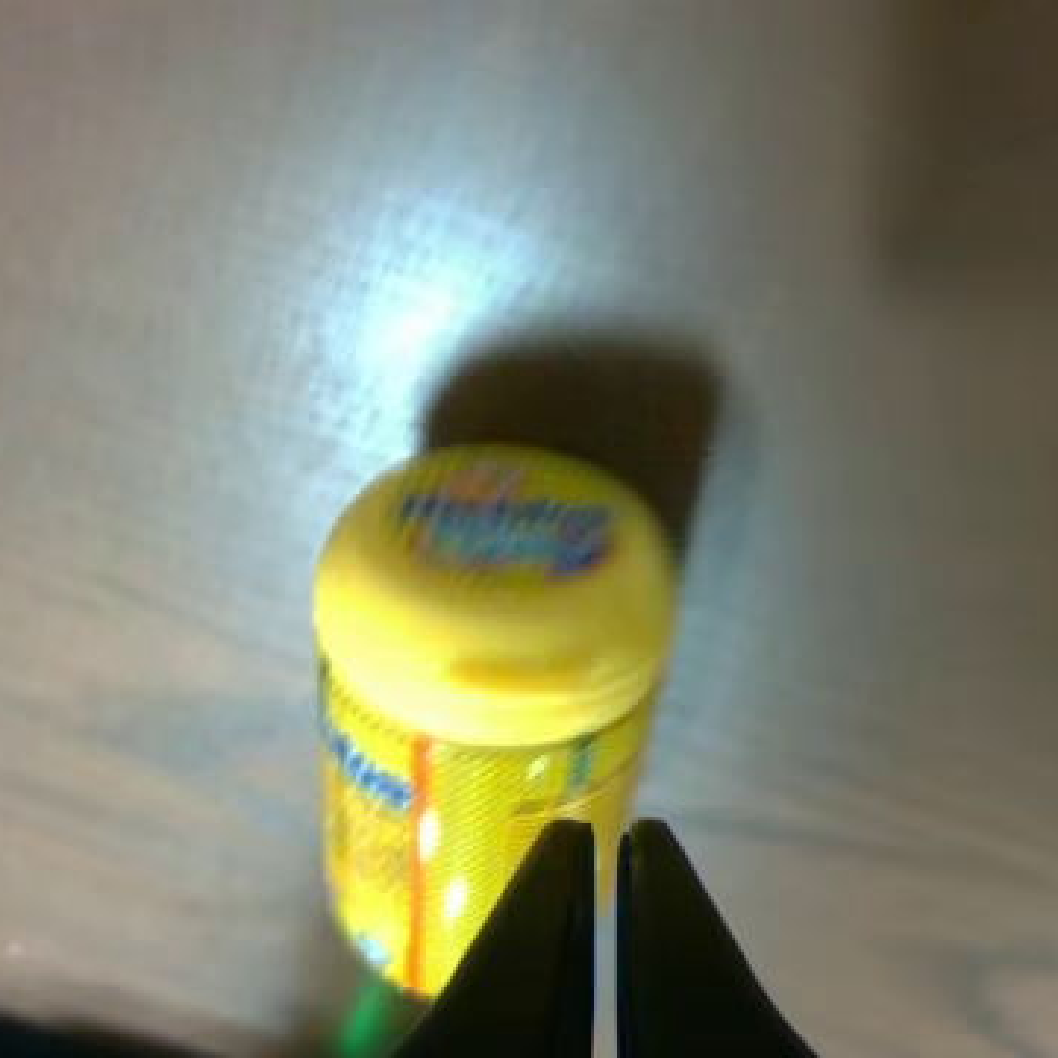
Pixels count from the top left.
Give me the range from the camera to the lid @ (495, 574).
5.0 inches
Does the width of the lid @ (495, 574) exceed 1.4 inches? True or false?
True
